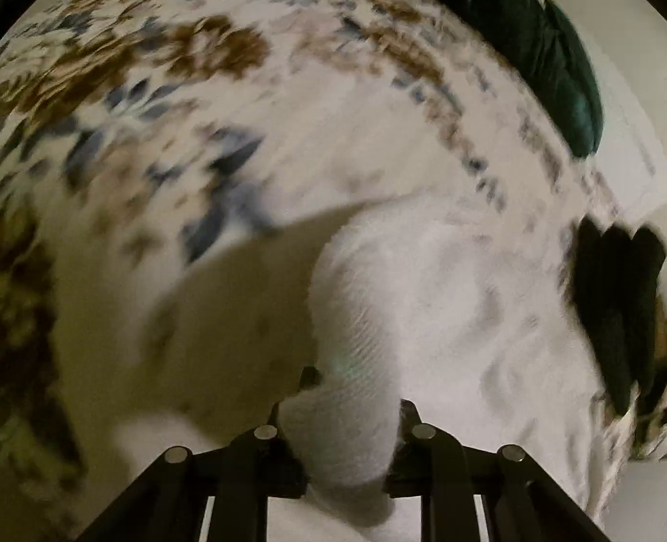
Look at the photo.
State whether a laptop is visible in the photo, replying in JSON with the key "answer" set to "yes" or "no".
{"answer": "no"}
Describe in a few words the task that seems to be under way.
Picking up or folding a white cloth
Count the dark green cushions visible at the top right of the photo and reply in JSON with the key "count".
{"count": 1}
Which of the floral bed at 145,90 or the point at 274,67 is the shorter distance from the camera? Return JSON.
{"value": "floral bed at 145,90"}
How far is the floral bed at 145,90 away from the point at 138,431 (centimetres)? Return JSON.
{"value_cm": 24.6}
